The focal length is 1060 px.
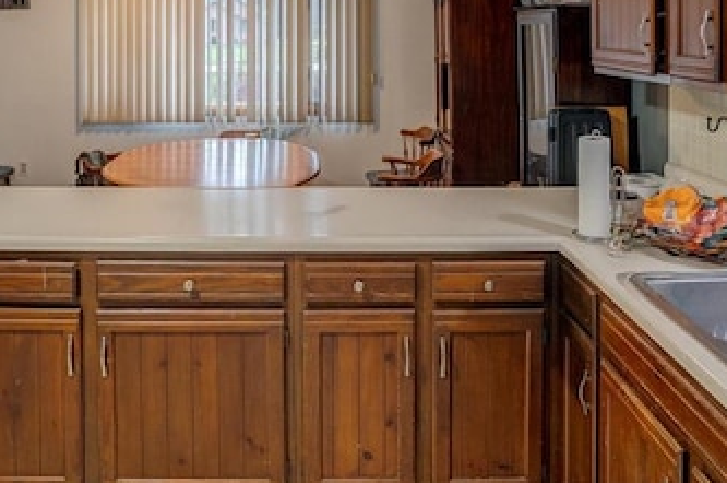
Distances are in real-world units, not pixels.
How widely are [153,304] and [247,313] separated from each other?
0.25 meters

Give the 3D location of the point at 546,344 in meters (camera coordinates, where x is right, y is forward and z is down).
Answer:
(0.49, 2.88, 0.28)

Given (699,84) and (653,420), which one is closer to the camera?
(653,420)

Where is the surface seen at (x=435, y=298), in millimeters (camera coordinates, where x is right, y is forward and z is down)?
(191, 2841, 151)

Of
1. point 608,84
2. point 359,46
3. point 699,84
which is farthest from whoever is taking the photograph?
point 359,46

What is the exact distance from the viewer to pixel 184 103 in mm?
7593

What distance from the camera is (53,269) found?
282 cm

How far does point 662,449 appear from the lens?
6.58 ft

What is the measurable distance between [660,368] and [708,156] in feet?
4.47

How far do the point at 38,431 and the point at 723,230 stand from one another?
6.10 feet

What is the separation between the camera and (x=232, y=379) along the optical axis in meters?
2.88

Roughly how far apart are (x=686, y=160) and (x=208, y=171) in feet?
8.13

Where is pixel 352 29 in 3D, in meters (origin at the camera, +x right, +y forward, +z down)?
(-0.08, 7.56, -1.51)

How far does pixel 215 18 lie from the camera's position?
7.53m

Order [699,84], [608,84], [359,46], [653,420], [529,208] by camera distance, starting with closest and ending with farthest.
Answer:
[653,420] < [699,84] < [529,208] < [608,84] < [359,46]

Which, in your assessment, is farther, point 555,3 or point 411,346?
point 555,3

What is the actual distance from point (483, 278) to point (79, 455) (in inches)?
47.5

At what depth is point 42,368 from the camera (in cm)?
287

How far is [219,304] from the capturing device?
9.34 feet

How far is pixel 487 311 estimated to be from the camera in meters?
2.85

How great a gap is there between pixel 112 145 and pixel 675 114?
16.7 feet

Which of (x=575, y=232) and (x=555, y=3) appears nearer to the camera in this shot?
(x=575, y=232)

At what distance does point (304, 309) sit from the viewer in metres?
2.85
